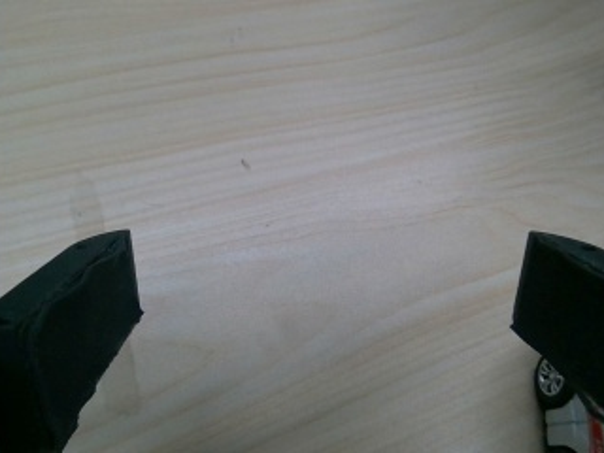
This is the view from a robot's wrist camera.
(1) Of the car at column 561, row 418 and the spot at column 134, row 146, is the latter farther from the camera?
Solution: yes
(2) Of the spot at column 563, row 385 and the spot at column 218, row 78, is the latter farther from the camera?
Solution: yes
(3) Of the spot at column 576, row 327 and the spot at column 378, row 185, is the latter farther from the camera?
Solution: yes
(4) How far back from the lens is the spot at column 412, row 433, in cm?
Solution: approx. 11.8 centimeters
(5) Tell me how far into the scene the spot at column 299, row 340 sits, measured from the camera. (Unit: cm)
Solution: approx. 12.8 centimeters
(6) What distance separates the car at column 561, row 418 from the spot at column 299, row 340, in cm?
Solution: approx. 7.6 centimeters
(7) Could you work out the distance between the spot at column 134, row 146 and the spot at column 563, row 385, in cm?
Solution: approx. 16.5 centimeters
